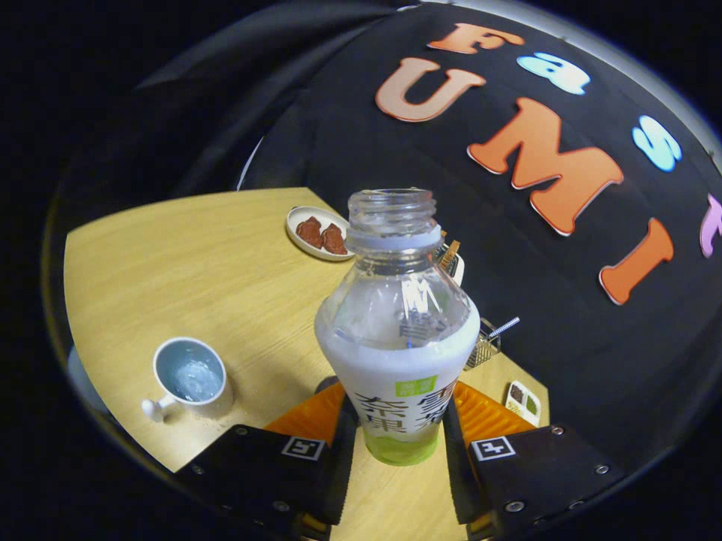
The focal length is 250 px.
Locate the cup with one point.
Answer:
(190, 375)

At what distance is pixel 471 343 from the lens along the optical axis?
7.6 centimetres

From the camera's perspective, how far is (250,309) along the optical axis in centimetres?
39.9

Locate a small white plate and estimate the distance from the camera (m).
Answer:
[307,245], 0.584 m

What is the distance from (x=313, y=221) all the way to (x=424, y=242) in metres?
0.642

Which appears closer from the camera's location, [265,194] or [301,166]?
[265,194]

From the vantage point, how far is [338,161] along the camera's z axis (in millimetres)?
776

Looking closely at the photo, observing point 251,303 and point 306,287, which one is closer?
point 251,303

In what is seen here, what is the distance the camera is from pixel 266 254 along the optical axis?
0.533 m

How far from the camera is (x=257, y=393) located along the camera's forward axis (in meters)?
0.285

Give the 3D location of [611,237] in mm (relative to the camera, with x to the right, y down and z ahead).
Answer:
(614, -111, 369)

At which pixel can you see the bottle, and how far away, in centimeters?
(398, 330), 7.3 centimeters

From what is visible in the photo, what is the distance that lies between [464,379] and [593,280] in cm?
45.7

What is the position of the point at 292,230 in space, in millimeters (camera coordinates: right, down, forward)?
(-176, -117, 607)

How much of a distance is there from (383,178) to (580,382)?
3.363 feet

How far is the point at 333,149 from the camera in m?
0.774

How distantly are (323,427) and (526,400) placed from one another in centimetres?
63.9

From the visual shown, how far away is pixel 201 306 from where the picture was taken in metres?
0.356

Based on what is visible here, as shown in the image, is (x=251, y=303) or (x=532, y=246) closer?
(x=251, y=303)

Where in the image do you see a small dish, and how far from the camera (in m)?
(522, 403), 0.434 m

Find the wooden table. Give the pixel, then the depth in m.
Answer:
(214, 255), 0.458 m

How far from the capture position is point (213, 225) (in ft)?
1.727

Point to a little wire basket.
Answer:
(484,349)
